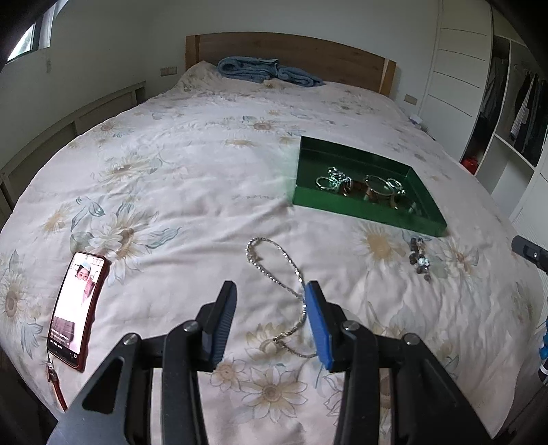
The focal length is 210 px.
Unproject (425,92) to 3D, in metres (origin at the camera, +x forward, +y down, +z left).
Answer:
(1.387, -1.451, -1.617)

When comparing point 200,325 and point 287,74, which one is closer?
point 200,325

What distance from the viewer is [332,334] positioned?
0.073 metres

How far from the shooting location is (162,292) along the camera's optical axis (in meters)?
0.202

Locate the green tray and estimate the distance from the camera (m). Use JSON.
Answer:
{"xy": [360, 212], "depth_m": 0.309}

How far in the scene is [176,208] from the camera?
11.43 inches

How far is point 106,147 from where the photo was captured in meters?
0.429

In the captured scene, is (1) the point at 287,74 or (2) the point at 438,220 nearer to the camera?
(2) the point at 438,220

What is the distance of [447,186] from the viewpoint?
464mm

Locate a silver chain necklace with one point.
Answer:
[297,273]

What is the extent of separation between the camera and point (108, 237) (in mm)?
240

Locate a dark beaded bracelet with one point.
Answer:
[420,255]

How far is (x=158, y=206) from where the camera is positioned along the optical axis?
291mm

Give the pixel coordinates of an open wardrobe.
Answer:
(514, 113)

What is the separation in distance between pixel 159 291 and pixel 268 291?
121 millimetres

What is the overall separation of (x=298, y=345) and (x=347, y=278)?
100 mm

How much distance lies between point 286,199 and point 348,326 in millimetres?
264

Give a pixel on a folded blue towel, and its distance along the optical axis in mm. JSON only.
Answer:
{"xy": [267, 72], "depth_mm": 1153}

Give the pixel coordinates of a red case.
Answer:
[77,308]

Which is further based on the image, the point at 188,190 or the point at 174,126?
the point at 174,126

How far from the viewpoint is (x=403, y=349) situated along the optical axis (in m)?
0.060

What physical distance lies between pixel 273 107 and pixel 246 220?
685 mm

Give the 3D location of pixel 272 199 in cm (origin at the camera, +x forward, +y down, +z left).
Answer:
(32.0, -4.8, -0.2)
